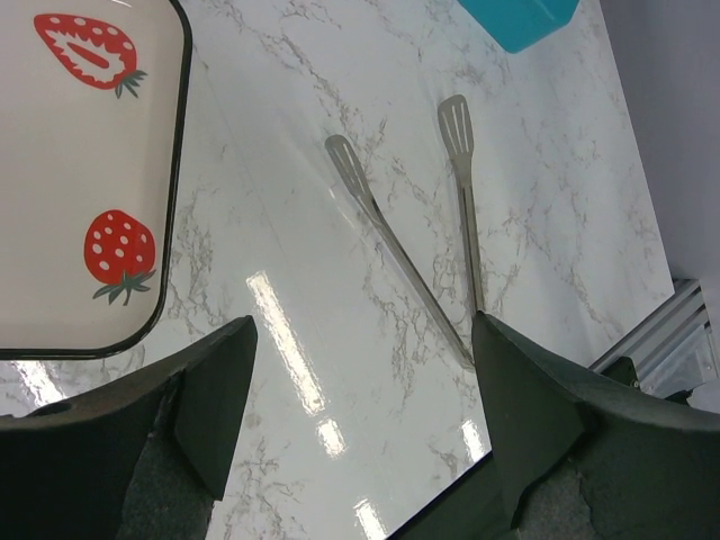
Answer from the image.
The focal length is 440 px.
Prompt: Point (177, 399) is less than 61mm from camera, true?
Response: no

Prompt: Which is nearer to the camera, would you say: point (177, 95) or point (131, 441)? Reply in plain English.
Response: Checking point (177, 95) against point (131, 441), the one with less depth is point (131, 441).

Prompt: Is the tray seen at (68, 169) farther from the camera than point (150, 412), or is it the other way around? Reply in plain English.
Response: Of the pair the tray seen at (68, 169) and point (150, 412), the one farther out is the tray seen at (68, 169).

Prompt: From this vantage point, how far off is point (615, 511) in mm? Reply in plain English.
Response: In camera coordinates, point (615, 511) has a depth of 66mm.

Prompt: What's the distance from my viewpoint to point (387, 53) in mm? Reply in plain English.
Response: In this image, the depth of point (387, 53) is roughly 409mm.

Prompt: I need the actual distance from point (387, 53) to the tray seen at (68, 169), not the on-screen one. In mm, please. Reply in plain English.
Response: The straight-line distance between point (387, 53) and the tray seen at (68, 169) is 283mm.

